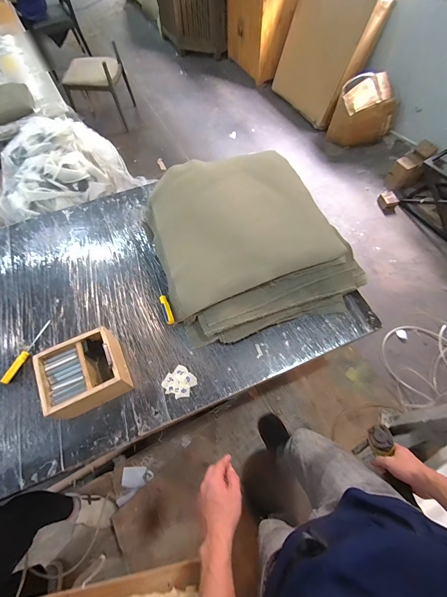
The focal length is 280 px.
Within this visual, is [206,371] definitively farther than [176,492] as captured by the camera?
No

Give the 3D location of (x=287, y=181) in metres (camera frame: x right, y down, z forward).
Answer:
(0.253, -0.463, 1.094)

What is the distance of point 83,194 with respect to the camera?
66.04 inches

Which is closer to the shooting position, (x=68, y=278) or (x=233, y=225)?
(x=233, y=225)

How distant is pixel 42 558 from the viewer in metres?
1.16

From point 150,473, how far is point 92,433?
61.4 cm

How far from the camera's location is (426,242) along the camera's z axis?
216.7cm

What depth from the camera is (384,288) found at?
202.9 cm

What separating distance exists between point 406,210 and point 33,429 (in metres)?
2.77

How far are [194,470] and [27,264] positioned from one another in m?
1.12

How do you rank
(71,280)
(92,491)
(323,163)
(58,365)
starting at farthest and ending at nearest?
(323,163)
(92,491)
(71,280)
(58,365)

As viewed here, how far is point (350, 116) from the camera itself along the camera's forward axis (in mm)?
2320

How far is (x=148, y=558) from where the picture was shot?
1.07 metres

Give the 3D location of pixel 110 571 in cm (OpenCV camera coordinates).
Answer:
(-44.8, 107.7, 109.6)

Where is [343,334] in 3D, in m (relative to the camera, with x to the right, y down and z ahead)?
(0.436, 0.132, 1.004)

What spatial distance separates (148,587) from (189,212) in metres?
0.97

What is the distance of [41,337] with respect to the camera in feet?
3.22

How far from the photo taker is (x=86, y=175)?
1654 millimetres

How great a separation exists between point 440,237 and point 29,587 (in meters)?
3.08

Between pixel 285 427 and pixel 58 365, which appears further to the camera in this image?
pixel 285 427

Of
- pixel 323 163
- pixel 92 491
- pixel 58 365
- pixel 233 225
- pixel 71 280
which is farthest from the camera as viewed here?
pixel 323 163

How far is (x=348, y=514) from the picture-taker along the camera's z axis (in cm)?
43.8

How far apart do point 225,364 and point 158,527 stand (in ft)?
2.54
